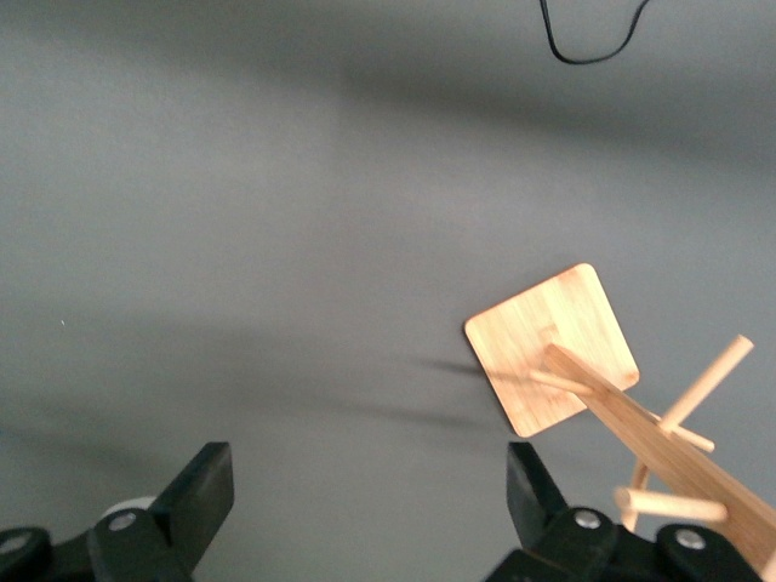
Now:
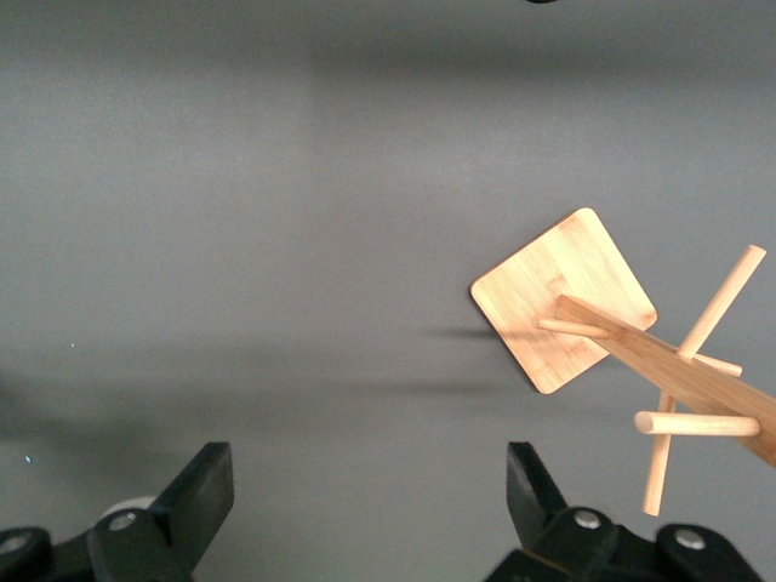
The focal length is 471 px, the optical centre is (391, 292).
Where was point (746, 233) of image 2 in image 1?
[734, 307]
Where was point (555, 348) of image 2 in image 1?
[538, 394]
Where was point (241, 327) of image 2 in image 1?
[235, 330]
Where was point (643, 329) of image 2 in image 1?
[624, 388]
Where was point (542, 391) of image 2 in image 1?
[519, 433]
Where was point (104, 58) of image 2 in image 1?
[142, 48]
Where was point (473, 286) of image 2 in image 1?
[468, 323]
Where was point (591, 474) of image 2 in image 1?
hidden
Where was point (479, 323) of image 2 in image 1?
[468, 359]
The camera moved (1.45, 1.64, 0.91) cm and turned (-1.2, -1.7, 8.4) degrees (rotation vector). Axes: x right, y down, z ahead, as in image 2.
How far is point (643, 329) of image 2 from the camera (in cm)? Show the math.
Match in image 1: (624, 388)
Lens distortion: small
With the camera's turn undone = (624, 388) rotated by (1.2, 1.7, -8.4) degrees = (652, 343)
Parallax in y = 343 - 329 = 14 px
Pixels from centre = 343 - 292 = 51 px
Depth = (focal length * move down - pixels from centre * move ahead) / parallax = (471 * 1.64 - 51 * 0.91) / 14 = (772.44 - 46.41) / 14 = 726.03 / 14 = 51.9 cm
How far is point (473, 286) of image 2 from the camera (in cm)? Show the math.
Match in image 1: (468, 323)
Lens distortion: small
With the camera's turn undone = (468, 323) rotated by (1.2, 1.7, -8.4) degrees = (485, 301)
Parallax in y = 301 - 286 = 15 px
Pixels from centre = 301 - 292 = 9 px
Depth = (focal length * move down - pixels from centre * move ahead) / parallax = (471 * 1.64 - 9 * 0.91) / 15 = (772.44 - 8.19) / 15 = 764.25 / 15 = 51.0 cm
